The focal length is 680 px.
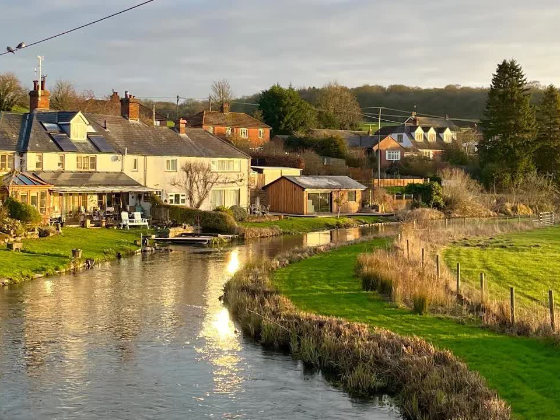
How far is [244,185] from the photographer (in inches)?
2263

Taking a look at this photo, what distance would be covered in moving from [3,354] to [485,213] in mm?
51892

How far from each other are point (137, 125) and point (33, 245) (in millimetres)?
23514

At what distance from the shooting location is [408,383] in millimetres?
14116

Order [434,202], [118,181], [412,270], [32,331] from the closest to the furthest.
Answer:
1. [32,331]
2. [412,270]
3. [118,181]
4. [434,202]

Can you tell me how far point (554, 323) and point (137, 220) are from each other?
32.5 metres

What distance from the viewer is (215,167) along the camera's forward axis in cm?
5577

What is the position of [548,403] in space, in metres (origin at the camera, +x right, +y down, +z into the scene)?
(4.90, 3.53, 12.36)

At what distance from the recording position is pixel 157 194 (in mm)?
51370

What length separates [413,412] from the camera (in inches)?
520

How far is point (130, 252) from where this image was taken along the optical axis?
3609 cm

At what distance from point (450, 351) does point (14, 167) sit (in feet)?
119

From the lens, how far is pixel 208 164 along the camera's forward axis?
54.7 m

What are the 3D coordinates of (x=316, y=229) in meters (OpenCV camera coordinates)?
(2.71, 1.45, 50.58)

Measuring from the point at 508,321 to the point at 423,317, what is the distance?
2.35 meters

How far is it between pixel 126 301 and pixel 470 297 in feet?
37.5

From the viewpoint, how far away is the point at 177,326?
790 inches

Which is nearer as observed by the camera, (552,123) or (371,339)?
(371,339)

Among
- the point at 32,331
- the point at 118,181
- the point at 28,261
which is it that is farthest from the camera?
the point at 118,181

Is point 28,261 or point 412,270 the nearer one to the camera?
point 412,270

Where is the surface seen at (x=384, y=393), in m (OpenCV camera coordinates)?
(2.25, 3.93, 14.60)

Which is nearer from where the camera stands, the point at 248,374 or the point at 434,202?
the point at 248,374

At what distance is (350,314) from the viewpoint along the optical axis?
19450 mm
